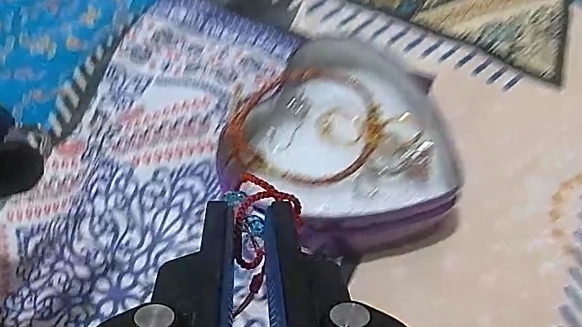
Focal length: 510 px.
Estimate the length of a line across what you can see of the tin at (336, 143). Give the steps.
Physical size ~ 9.1 cm
Edge pixels: (272, 85), (428, 228)
Apparent size = sqrt((428 - 272)**2 + (228 - 85)**2) = 212 px
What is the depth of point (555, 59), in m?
0.255
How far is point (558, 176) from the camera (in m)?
0.210
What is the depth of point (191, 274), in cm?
9.0
